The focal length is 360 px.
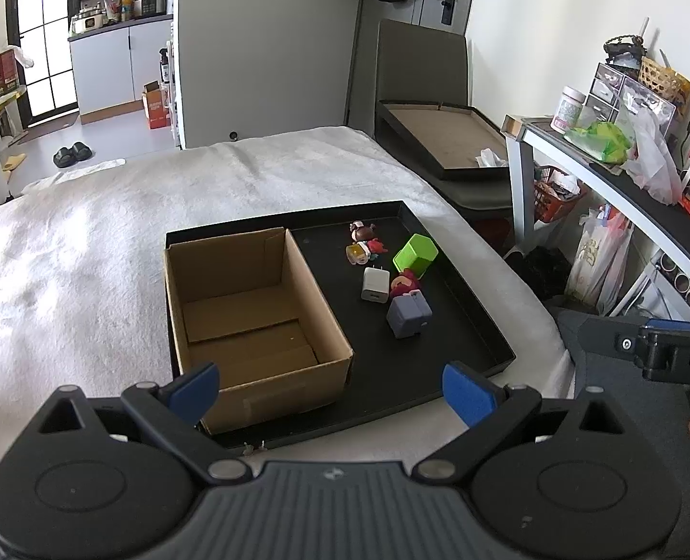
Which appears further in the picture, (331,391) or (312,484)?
(331,391)

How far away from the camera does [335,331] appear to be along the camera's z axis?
0.34m

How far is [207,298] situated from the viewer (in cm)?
44.0

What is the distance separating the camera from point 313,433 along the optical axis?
0.33 meters

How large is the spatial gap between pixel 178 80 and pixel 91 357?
4.976ft

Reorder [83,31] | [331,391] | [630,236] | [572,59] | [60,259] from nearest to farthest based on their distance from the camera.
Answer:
[331,391] → [60,259] → [630,236] → [572,59] → [83,31]

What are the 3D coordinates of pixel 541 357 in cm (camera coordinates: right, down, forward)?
(28.8, 11.3, 45.9)

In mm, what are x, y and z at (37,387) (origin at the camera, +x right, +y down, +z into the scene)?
(-384, 137, 308)

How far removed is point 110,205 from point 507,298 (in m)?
0.76

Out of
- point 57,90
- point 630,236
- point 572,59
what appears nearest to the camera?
point 630,236

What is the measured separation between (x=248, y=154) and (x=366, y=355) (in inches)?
22.95

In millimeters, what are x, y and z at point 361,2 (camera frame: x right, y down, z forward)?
(100, -1434, 1433)

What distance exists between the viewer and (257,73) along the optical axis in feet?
4.97

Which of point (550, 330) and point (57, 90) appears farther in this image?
point (57, 90)

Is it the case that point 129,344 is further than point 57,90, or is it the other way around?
point 57,90

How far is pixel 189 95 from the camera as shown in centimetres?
143.2

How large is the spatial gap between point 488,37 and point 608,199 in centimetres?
86.7

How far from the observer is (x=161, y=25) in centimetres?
186.0

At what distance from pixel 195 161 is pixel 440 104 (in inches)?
31.13

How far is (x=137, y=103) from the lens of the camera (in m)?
2.17

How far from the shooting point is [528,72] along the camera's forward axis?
0.86 m

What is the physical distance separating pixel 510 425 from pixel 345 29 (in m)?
1.98

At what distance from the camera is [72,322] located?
38.5 centimetres
